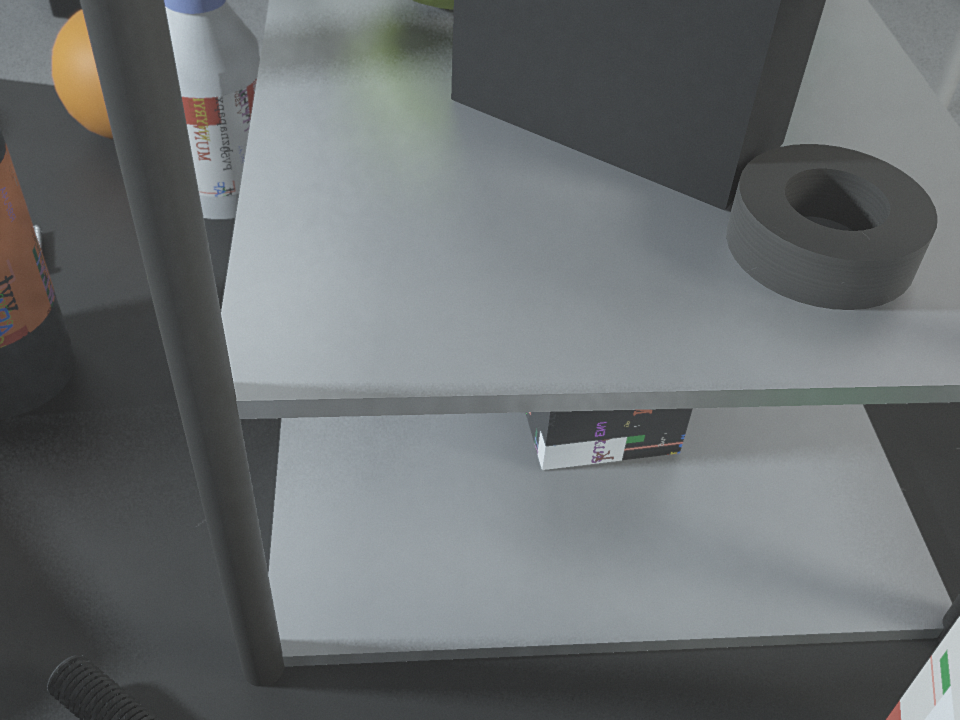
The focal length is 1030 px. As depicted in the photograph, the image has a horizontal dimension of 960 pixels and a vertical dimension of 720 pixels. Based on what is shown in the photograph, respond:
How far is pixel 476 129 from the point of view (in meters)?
0.369

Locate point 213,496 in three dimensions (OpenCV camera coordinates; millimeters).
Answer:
(-75, 38, 289)

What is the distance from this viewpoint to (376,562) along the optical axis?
398mm

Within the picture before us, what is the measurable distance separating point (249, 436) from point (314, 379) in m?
0.181

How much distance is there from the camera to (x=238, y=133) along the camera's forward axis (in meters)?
0.523

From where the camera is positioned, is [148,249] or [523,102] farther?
[523,102]

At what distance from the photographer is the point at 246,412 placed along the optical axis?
10.85 inches

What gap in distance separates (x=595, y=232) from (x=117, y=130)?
0.544 ft

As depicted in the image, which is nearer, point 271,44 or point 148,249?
point 148,249

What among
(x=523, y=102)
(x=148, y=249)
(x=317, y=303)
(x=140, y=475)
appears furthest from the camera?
(x=140, y=475)

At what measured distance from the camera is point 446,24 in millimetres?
423

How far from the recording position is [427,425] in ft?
1.471

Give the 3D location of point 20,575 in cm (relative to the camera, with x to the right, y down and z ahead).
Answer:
(-17.6, 8.3, 39.5)

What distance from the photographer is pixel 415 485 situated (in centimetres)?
42.5

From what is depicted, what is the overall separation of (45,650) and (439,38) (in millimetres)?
277

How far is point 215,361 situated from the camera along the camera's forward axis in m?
0.254

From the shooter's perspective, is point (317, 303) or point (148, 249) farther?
point (317, 303)

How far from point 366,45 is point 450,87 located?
0.045 metres

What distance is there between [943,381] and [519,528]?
17.9 cm

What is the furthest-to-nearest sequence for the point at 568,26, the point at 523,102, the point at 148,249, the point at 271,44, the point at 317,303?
the point at 271,44 → the point at 523,102 → the point at 568,26 → the point at 317,303 → the point at 148,249

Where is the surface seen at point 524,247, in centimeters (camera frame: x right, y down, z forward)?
(1.4, -3.5, 32.3)

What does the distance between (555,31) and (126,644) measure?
10.44 inches

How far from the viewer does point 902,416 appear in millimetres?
475
